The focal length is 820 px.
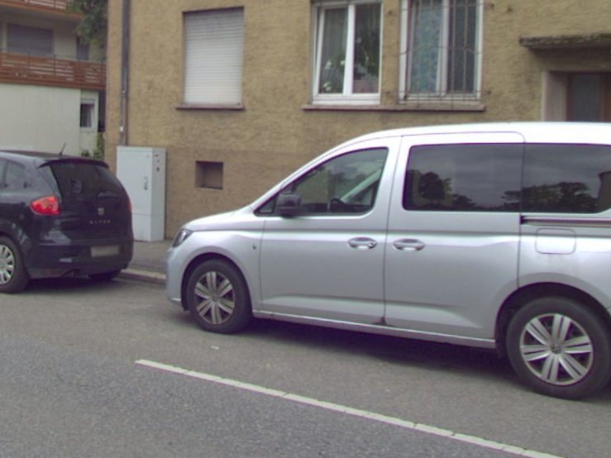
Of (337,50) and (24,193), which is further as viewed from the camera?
(337,50)

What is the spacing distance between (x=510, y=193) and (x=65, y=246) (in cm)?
466

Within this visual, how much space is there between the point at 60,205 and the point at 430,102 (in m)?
4.75

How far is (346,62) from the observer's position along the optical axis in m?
11.4

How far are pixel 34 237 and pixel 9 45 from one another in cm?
2329

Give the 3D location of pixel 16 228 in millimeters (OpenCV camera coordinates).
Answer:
(-3080, 27, 8531)

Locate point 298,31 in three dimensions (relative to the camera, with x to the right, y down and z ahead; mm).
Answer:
(-83, -2635, 11275)

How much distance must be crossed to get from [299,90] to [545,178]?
19.4 feet

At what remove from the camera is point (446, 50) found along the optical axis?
10.4 m

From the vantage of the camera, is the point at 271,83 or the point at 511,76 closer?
the point at 511,76

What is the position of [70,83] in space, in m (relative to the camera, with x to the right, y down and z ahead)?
(-9.21, -5.51, 31.28)

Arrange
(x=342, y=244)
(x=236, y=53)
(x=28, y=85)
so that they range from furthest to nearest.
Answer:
(x=28, y=85)
(x=236, y=53)
(x=342, y=244)

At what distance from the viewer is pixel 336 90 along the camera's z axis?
37.4 feet

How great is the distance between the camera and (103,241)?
8.96 m

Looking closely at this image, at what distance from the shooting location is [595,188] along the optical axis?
5723 millimetres

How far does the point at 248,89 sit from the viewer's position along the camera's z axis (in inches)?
464

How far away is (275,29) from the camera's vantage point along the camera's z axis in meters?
11.5

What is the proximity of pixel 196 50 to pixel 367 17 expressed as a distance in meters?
2.69

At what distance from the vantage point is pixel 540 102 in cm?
982

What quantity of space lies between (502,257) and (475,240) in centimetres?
23

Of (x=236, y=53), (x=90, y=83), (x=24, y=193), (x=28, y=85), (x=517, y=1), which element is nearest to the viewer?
(x=24, y=193)

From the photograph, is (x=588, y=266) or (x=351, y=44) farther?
(x=351, y=44)

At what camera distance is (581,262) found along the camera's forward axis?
566cm
